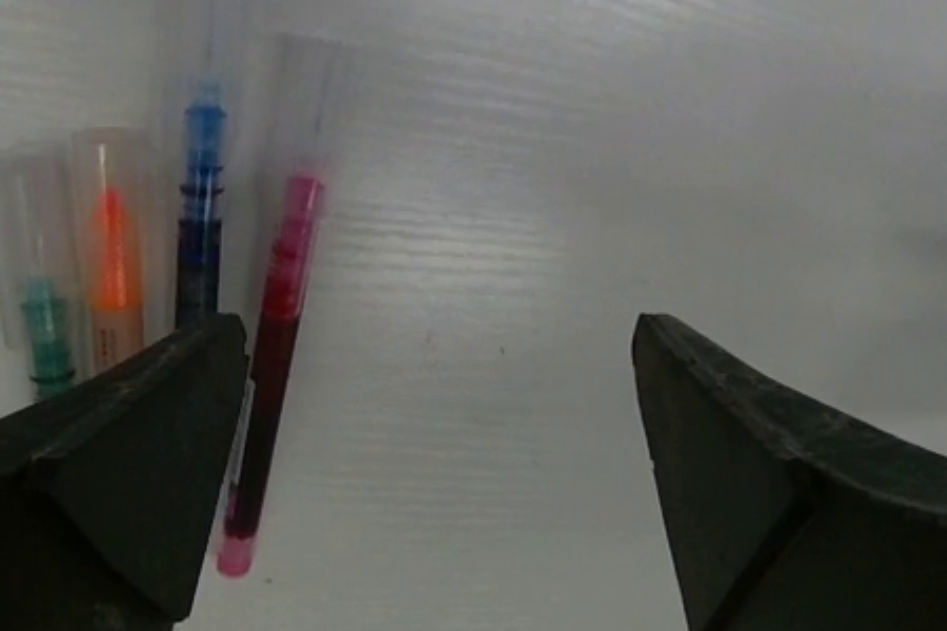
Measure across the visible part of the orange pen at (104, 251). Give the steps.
Physical size ≈ 1.3 cm
Edges: (81, 251), (142, 251)
Size in pixels = 142 - 81 = 61 px
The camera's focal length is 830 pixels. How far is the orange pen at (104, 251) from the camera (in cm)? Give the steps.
Depth = focal length × physical size / size in pixels = 830 × 1.3 / 61 = 17.7 cm
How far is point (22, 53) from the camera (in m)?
0.165
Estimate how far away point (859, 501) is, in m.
0.066
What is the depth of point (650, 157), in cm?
22.3
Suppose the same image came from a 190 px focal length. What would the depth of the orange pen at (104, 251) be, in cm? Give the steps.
Depth = focal length × physical size / size in pixels = 190 × 1.3 / 61 = 4.0 cm
